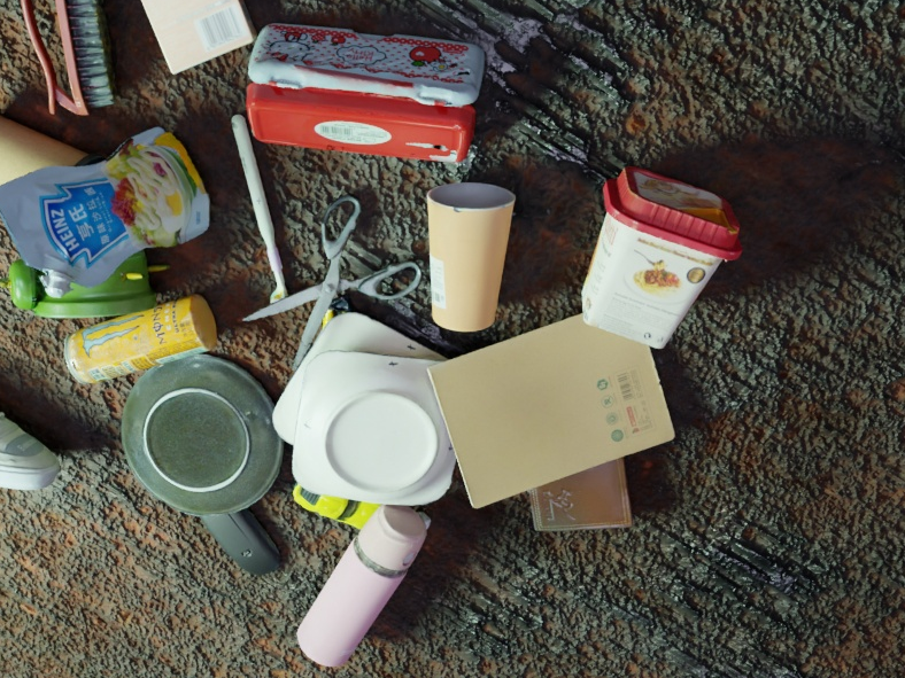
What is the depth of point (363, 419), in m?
1.005
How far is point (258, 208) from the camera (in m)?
0.996
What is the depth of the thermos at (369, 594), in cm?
112.2
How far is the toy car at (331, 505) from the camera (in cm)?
110.2
